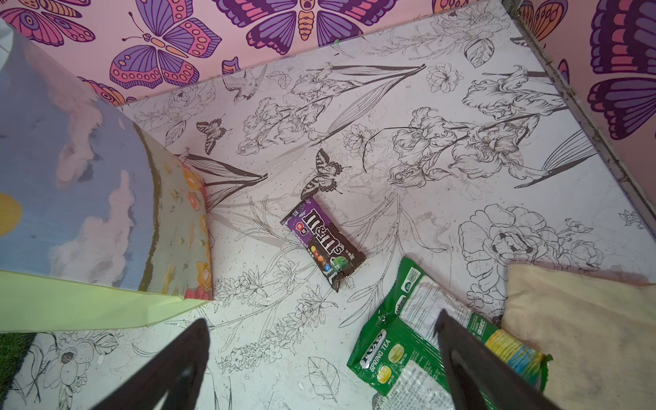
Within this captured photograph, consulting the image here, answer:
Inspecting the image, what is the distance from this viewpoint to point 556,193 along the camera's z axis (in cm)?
29.0

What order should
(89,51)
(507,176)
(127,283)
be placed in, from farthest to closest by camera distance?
(89,51) > (507,176) > (127,283)

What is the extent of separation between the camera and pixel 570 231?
0.892 feet

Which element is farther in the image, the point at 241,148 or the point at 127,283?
the point at 241,148

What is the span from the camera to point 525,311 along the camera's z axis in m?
0.244

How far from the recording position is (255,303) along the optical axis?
12.68 inches

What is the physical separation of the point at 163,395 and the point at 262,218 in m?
0.306

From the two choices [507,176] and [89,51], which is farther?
[89,51]

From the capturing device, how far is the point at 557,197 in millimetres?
288

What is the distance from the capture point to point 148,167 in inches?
10.36

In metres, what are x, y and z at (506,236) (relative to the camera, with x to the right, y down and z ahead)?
(0.228, 0.041, 0.285)

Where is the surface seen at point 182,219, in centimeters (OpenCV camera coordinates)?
(-18.3, 2.2, 30.2)

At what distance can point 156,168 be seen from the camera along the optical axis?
27.8 cm

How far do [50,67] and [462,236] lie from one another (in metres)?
0.439

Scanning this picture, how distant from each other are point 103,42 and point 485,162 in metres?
0.770

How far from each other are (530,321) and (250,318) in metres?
0.325

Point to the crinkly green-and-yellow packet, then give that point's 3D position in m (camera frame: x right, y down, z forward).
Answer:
[394,355], at (0.074, 0.148, 0.237)

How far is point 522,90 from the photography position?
35.4 centimetres
